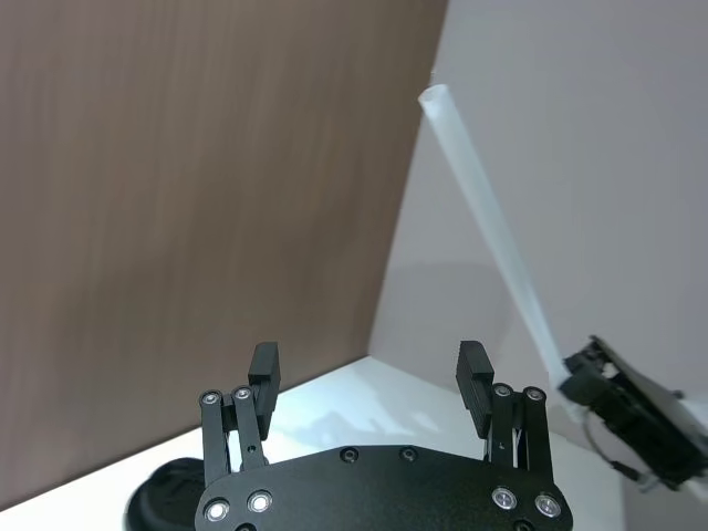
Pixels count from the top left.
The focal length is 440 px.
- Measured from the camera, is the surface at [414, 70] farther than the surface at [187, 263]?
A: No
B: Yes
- B
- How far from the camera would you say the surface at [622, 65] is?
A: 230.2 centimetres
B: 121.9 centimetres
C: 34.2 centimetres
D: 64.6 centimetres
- D
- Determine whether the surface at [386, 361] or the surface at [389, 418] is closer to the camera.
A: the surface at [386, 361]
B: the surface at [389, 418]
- B
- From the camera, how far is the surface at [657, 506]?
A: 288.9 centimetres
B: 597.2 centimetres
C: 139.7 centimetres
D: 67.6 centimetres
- D
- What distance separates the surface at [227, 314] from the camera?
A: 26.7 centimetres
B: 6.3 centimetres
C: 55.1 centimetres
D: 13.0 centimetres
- C
